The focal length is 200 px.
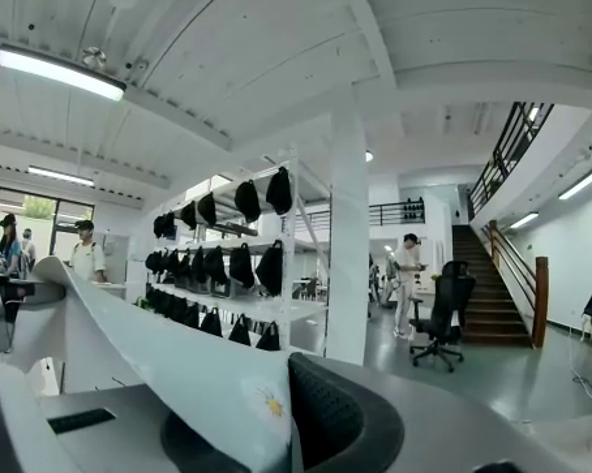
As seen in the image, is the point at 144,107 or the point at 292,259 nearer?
the point at 292,259

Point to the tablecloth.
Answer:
[142, 349]

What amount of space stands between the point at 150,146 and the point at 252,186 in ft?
7.446

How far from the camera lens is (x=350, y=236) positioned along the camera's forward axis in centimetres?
130.9

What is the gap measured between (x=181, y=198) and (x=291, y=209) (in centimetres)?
516.8

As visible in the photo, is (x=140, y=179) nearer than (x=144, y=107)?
No

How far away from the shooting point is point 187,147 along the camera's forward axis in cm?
239.6

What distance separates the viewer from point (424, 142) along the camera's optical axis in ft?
17.182

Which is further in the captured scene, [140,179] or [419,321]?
[140,179]

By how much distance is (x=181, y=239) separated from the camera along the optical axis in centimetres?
507.8

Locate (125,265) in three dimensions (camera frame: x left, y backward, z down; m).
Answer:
(3.966, -3.732, 0.587)

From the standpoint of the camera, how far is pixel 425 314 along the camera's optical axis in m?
1.876

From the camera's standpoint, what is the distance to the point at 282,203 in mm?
1005

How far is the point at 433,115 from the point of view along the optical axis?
4369 millimetres

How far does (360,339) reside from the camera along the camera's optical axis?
1.206 metres

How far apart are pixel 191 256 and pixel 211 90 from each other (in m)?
1.539

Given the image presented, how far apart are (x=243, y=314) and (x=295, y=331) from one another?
253.0cm

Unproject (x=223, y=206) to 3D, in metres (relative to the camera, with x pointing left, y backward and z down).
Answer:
(0.676, -1.793, -0.288)
